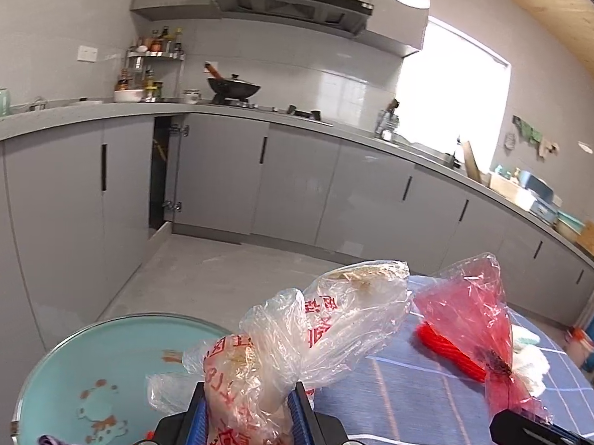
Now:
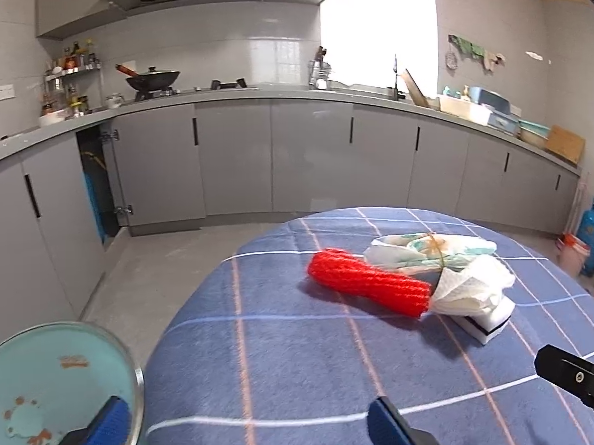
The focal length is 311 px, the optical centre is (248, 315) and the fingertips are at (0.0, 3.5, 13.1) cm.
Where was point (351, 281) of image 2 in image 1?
[448, 346]
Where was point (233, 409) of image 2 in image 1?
[387, 431]
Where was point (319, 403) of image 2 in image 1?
[432, 435]
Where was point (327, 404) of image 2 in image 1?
[436, 436]
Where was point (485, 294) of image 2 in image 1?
[535, 376]
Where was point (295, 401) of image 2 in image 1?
[420, 431]
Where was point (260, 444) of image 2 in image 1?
out of view
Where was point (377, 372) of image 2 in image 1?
[461, 418]
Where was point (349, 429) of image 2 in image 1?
out of view
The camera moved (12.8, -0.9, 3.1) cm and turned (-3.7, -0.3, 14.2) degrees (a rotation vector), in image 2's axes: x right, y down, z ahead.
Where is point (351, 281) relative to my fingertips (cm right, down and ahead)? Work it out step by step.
In image 1: (448, 346)
Lens distortion: too large to triangulate
Depth by eye ≈ 24.7 cm
Right of the camera ≈ 8.5 cm
Down from the camera ≈ -2.8 cm
Offset = (right, down, depth) - fingertips = (8.5, -2.8, 24.7) - (0.0, 3.5, 13.1) = (8.5, -6.3, 11.6) cm
If I closed now, would that point be between the fingertips? no
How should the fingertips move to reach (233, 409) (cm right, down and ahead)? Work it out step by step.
In image 1: (387, 431)
Lens distortion: too large to triangulate
Depth by eye ≈ 17.4 cm
Right of the camera ≈ -0.9 cm
Down from the camera ≈ 5.4 cm
Offset = (right, down, depth) - fingertips = (-0.9, 5.4, 17.4) - (0.0, 3.5, 13.1) = (-0.9, 1.9, 4.3) cm
If I closed now, would that point be between the fingertips? no
